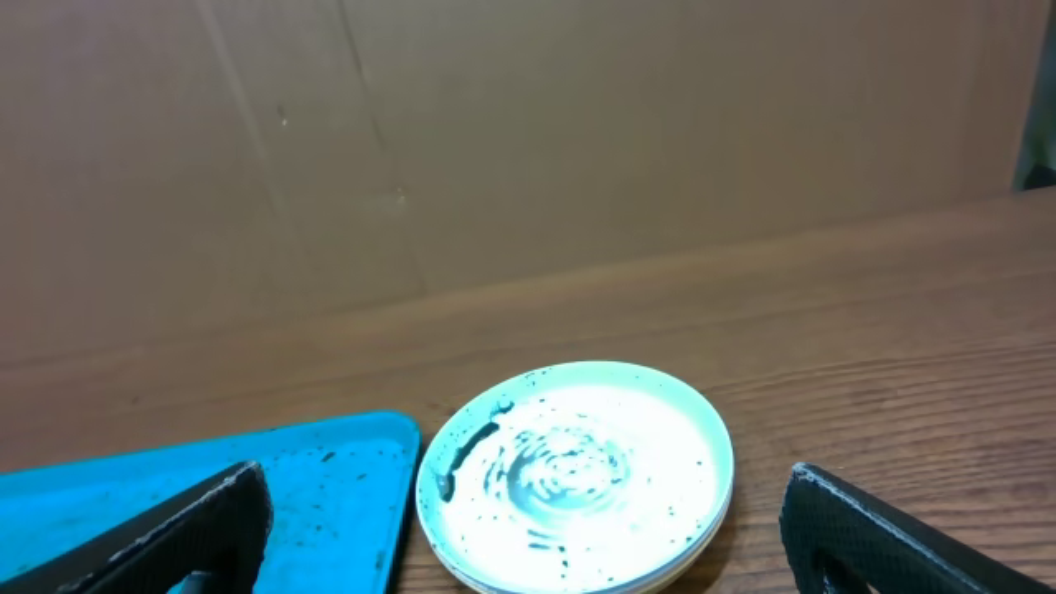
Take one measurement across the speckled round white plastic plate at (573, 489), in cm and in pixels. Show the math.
Physical size ≈ 18.1 cm
Edge pixels: (418, 476), (733, 476)
Size in the image = 733 - 418 = 315 px
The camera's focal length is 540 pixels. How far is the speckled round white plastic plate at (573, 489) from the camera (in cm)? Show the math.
Distance from the camera = focal length × physical size / size in the image = 540 × 18.1 / 315 = 31.0 cm
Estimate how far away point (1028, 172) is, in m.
0.541
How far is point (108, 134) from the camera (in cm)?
58.0
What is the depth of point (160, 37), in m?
0.534
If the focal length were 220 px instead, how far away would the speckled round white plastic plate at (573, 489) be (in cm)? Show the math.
Distance from the camera = focal length × physical size / size in the image = 220 × 18.1 / 315 = 12.6 cm
